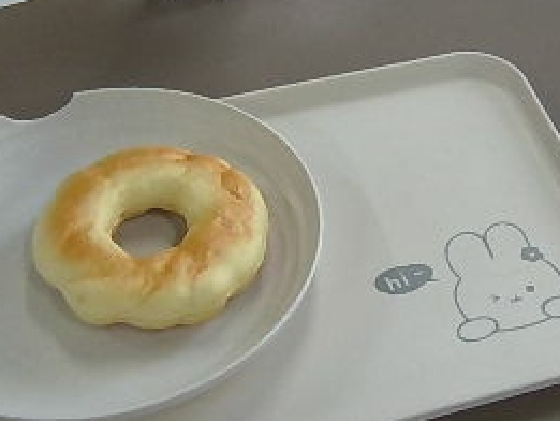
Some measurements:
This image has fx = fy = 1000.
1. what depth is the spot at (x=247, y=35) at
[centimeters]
61.1 cm
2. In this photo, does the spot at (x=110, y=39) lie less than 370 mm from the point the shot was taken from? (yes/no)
No
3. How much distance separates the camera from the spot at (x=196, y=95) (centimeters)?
57.6 cm
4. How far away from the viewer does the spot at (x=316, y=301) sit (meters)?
0.471 m
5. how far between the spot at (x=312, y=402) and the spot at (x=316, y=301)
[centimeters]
5.3 cm
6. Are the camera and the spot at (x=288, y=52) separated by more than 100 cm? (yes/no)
No
